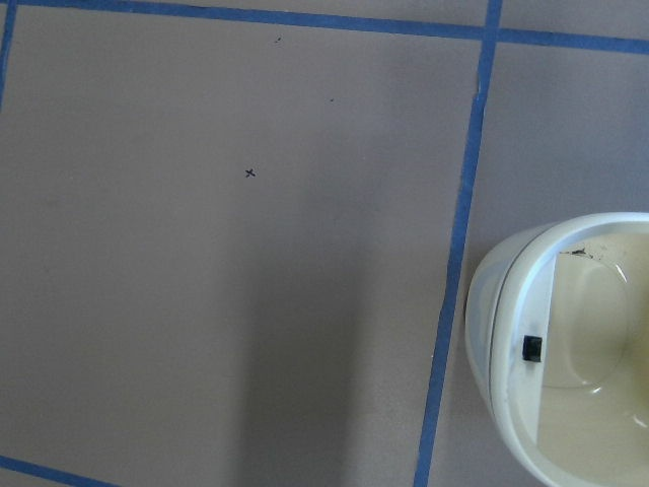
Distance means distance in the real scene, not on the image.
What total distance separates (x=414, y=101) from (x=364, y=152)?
5.3 centimetres

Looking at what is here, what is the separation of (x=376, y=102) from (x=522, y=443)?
0.824ft

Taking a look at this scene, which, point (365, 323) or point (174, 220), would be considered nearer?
point (365, 323)

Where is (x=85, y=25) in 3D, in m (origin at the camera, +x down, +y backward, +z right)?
(-0.183, -0.395, -0.203)

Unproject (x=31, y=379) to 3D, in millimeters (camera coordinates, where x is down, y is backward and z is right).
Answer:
(118, -400, -251)

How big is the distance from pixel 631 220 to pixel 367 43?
234mm

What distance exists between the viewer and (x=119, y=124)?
38.9cm

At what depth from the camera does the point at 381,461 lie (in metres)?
0.355

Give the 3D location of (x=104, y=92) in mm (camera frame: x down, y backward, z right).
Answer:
(-125, -391, -185)

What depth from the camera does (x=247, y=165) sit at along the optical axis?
0.372 metres

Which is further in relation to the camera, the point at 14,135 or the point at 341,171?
the point at 14,135

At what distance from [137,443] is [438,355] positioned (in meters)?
0.255

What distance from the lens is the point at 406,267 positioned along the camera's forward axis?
354mm

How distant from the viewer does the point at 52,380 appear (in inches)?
15.62

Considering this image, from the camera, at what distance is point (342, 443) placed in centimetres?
36.0

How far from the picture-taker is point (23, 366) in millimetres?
401

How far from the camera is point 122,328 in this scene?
1.271 ft

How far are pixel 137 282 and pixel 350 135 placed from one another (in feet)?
0.689

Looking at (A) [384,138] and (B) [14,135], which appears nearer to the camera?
(A) [384,138]

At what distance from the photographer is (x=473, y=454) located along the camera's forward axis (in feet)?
1.131

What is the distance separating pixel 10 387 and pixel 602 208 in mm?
497
